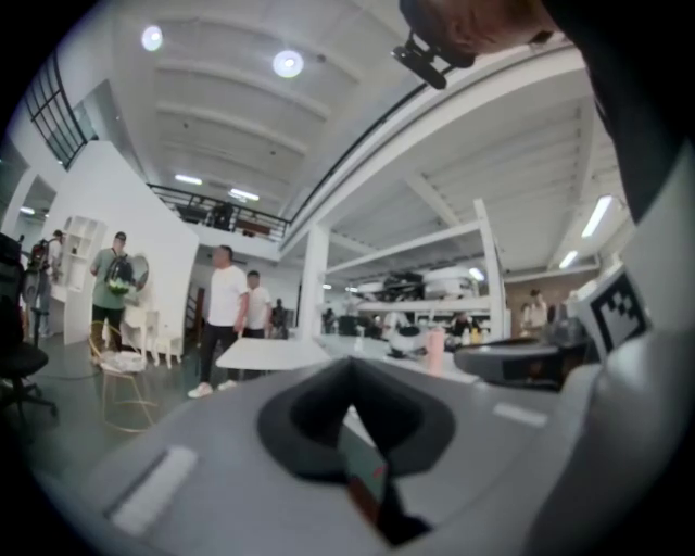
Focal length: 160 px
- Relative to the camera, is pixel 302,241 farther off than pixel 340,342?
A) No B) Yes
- B
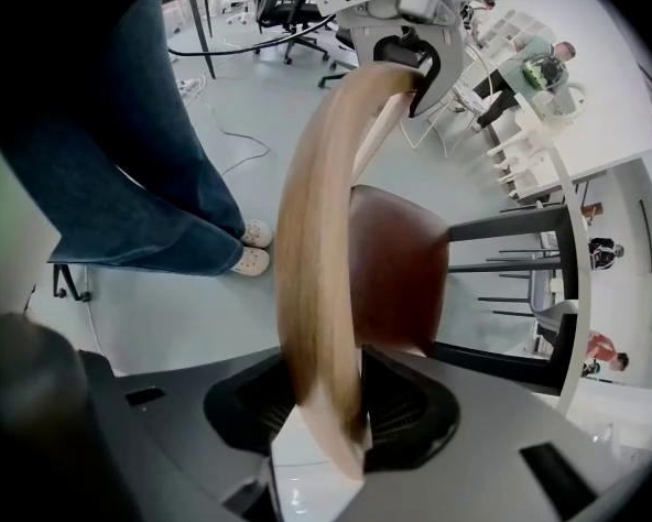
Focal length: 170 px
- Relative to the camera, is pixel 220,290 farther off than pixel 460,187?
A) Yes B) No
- B
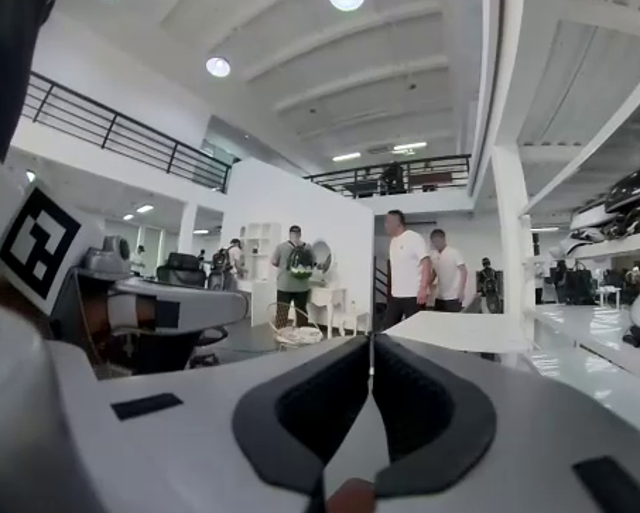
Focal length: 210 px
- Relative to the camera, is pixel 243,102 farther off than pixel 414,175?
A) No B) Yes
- B
